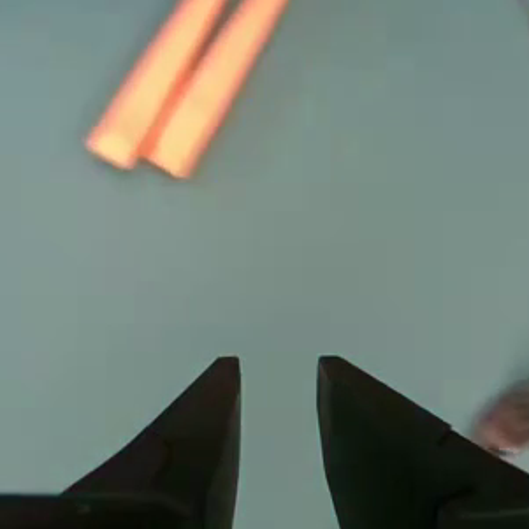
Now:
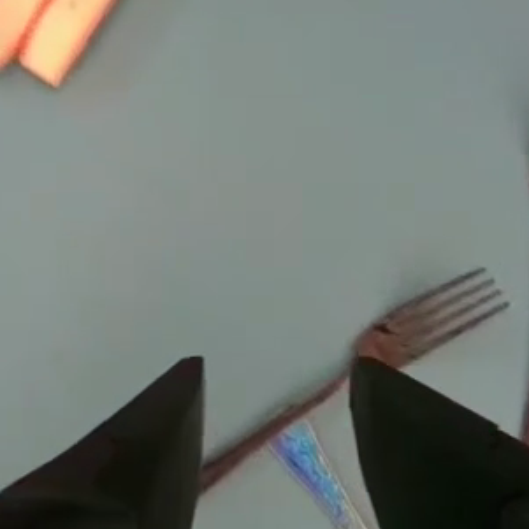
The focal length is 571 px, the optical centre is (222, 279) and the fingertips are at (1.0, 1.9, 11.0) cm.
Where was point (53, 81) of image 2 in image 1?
[179, 177]
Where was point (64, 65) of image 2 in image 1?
[190, 158]
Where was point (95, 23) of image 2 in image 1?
[218, 117]
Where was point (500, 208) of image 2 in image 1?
out of view
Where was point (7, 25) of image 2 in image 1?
[133, 128]
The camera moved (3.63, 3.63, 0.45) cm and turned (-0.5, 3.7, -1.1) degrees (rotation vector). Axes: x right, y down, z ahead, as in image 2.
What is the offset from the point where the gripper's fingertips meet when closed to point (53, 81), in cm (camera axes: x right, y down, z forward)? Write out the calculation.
In image 1: (179, 177)
Lens distortion: small
With the camera's turn undone = (179, 177) rotated by (0.5, -3.7, 1.1) degrees = (144, 170)
Disparity in x = 144 - 53 = 91 px
Pixels from centre = 144 - 222 = -78 px
Depth = (focal length * move right - pixels from centre * move ahead) / disparity = (571 * 3.63 - (-78) * 0.45) / 91 = (2072.73 - (-35.1)) / 91 = 2107.83 / 91 = 23.2 cm
Right of the camera = (x - centre x) * depth / focal length = (53 - 222) * 23.2 / 571 = -6.9 cm
Down from the camera = (y - centre y) * depth / focal length = (81 - 279) * 23.2 / 571 = -8.0 cm
From the fingertips = (right, down, depth) - fingertips = (-6.9, -8.0, 23.2) - (1.0, 1.9, 11.0) = (-7.9, -9.9, 12.2) cm
Would the fingertips close on that exact spot? no
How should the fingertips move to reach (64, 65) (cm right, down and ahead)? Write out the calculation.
In image 1: (190, 158)
Lens distortion: small
With the camera's turn undone = (190, 158) rotated by (0.5, -3.7, 1.1) degrees = (155, 151)
Disparity in x = 155 - 64 = 91 px
Pixels from centre = 155 - 222 = -67 px
Depth = (focal length * move right - pixels from centre * move ahead) / disparity = (571 * 3.63 - (-67) * 0.45) / 91 = (2072.73 - (-30.15)) / 91 = 2102.88 / 91 = 23.1 cm
Right of the camera = (x - centre x) * depth / focal length = (64 - 222) * 23.1 / 571 = -6.4 cm
Down from the camera = (y - centre y) * depth / focal length = (65 - 279) * 23.1 / 571 = -8.7 cm
From the fingertips = (right, down, depth) - fingertips = (-6.4, -8.7, 23.1) - (1.0, 1.9, 11.0) = (-7.4, -10.6, 12.1) cm
Would the fingertips close on that exact spot? no
